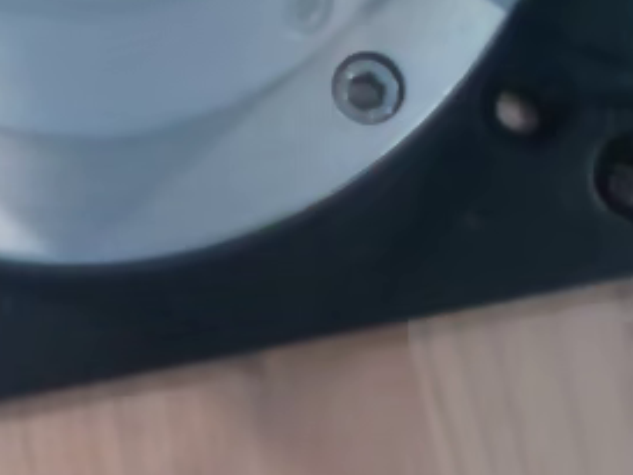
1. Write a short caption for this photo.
A round silver metal part sits on a black plate above a pale wooden surface.
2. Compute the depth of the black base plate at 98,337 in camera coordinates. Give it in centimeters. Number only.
16.0
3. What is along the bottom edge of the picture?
A light wood surface
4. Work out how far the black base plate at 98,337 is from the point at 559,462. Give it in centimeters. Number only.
6.4
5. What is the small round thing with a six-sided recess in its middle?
It is a hex socket screw.
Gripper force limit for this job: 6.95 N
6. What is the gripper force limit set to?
6.95 N
